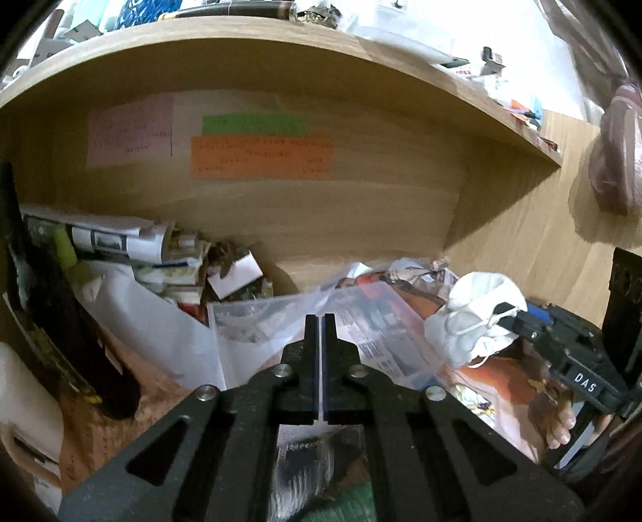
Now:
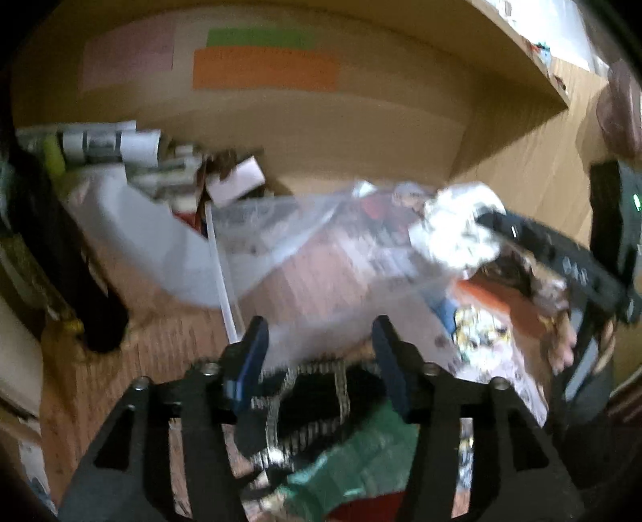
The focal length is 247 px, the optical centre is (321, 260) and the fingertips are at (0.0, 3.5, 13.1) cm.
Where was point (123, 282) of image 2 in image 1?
[136, 366]
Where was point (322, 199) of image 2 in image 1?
[317, 289]
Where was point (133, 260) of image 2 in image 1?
[144, 350]
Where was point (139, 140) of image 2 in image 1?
[143, 243]
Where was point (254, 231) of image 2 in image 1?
[254, 321]
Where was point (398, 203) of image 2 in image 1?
[393, 279]
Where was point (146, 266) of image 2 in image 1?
[156, 354]
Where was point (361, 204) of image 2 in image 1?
[355, 288]
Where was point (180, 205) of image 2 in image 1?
[184, 298]
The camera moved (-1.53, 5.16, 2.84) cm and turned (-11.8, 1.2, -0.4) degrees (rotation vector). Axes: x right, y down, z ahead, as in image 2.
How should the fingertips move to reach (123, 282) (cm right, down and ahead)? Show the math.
Match in image 1: (136, 366)
Lens distortion: too large to triangulate
Depth ≈ 17.8 cm
Right of the camera ≈ -18.7 cm
Down from the camera ≈ 2.1 cm
Offset = (right, down, depth) - fingertips = (-18.7, 2.1, 17.8) - (0.0, 3.5, 13.1) = (-18.7, -1.4, 4.7) cm
Would closing now pinch that exact spot? no
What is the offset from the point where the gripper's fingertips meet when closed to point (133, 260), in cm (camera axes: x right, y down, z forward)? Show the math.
Match in image 1: (144, 350)
Lens distortion: too large to triangulate
Depth ≈ 19.1 cm
Right of the camera ≈ -18.5 cm
Down from the camera ≈ 0.1 cm
Offset = (right, down, depth) - fingertips = (-18.5, 0.1, 19.1) - (0.0, 3.5, 13.1) = (-18.5, -3.4, 6.0) cm
Would closing now pinch that exact spot? no
